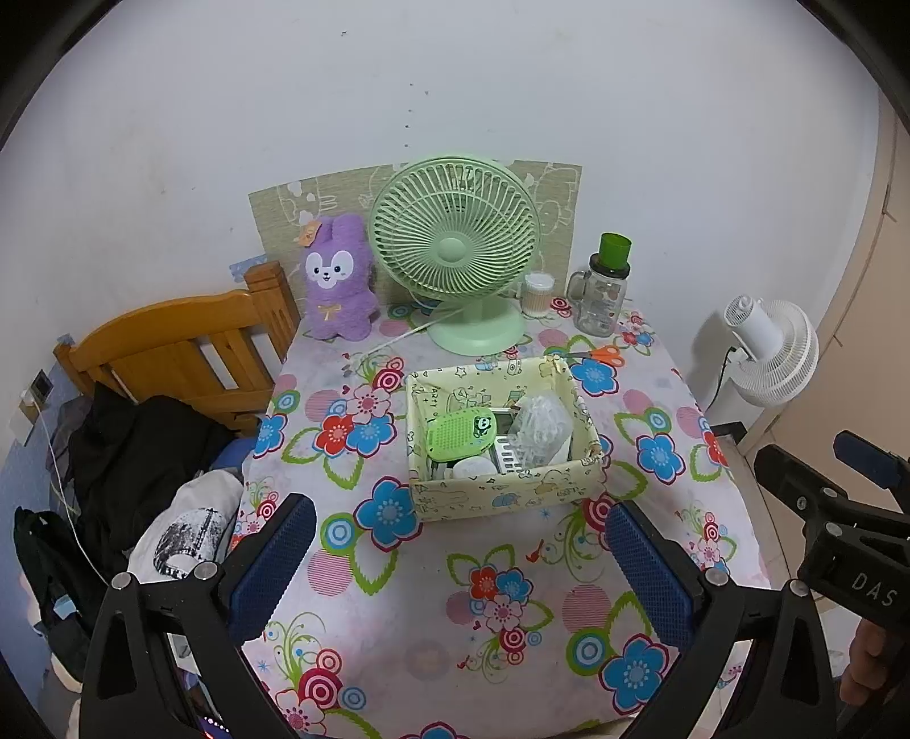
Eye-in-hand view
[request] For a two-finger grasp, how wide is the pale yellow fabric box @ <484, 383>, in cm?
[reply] Around 19.9 centimetres across.
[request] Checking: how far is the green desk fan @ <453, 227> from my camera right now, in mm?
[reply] Somewhere near 369 millimetres.
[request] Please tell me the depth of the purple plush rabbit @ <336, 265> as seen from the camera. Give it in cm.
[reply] Somewhere near 53.4 centimetres.
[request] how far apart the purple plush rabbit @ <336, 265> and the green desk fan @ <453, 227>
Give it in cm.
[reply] Roughly 26.0 centimetres in a straight line.
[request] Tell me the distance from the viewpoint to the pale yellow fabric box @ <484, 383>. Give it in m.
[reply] Somewhere near 0.434 metres.
